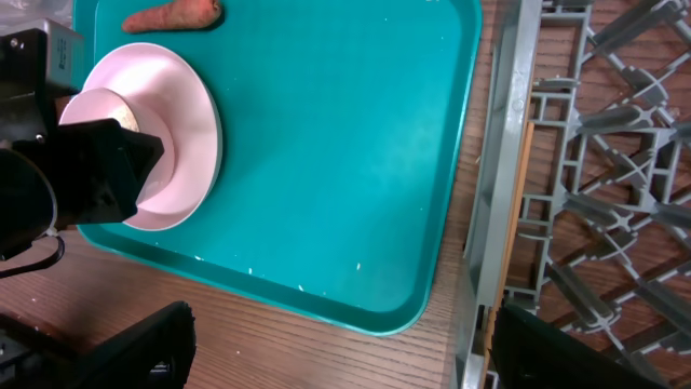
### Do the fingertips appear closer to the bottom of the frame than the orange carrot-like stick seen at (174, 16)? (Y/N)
Y.

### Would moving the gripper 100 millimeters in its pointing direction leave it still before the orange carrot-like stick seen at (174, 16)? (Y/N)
Y

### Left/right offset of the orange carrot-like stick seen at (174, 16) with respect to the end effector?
15.5 centimeters to the left, approximately.

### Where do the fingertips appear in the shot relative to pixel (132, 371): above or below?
The fingertips appear above pixel (132, 371) in the shot.

